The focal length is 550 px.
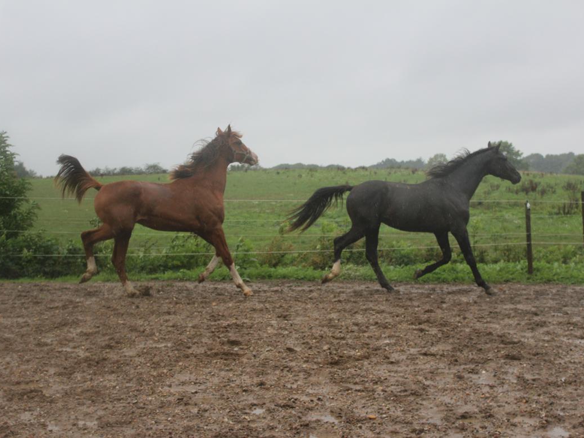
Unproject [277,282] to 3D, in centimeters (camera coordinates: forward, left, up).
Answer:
(869, 24, -101)

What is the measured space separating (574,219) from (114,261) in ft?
38.9

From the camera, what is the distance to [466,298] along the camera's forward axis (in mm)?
7031

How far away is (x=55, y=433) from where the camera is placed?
3050 millimetres

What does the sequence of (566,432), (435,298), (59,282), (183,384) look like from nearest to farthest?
(566,432) < (183,384) < (435,298) < (59,282)

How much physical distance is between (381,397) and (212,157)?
17.0 ft

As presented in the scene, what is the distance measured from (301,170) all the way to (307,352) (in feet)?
71.9

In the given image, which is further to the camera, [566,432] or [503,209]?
[503,209]

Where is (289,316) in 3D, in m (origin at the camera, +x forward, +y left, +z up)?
(5.95, 0.03, -1.06)

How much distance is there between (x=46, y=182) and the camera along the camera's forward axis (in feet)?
50.8

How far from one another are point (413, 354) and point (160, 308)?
3.40m

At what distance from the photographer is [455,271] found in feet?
28.9

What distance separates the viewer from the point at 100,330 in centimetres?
555

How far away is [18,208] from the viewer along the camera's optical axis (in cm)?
1008

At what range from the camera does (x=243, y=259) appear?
32.2 feet

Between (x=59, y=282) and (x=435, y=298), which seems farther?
(x=59, y=282)

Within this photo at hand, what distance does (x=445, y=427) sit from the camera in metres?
3.02

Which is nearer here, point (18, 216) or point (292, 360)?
point (292, 360)

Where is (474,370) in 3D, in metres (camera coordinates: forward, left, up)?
(3.99, -1.35, -1.12)

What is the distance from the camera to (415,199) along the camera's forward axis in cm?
764

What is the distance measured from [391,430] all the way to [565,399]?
123 cm

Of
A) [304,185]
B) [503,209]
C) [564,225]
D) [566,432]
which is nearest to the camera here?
[566,432]

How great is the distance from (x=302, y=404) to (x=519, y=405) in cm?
133
